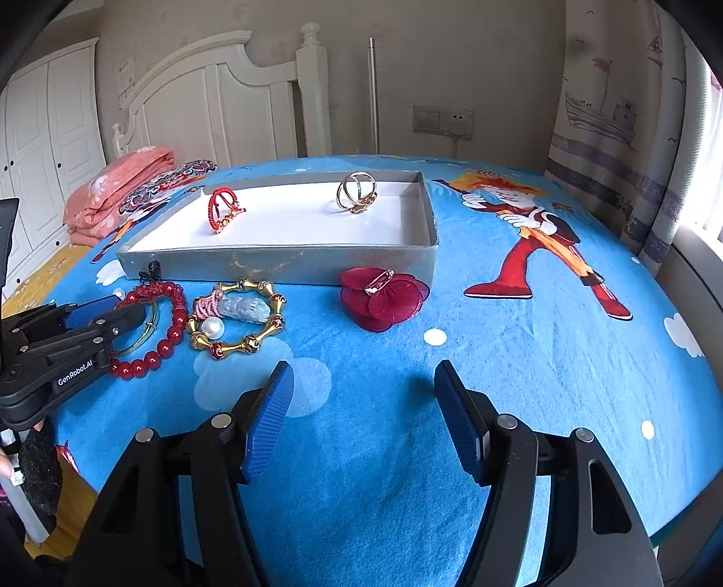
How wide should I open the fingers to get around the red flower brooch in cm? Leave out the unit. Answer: 4.5
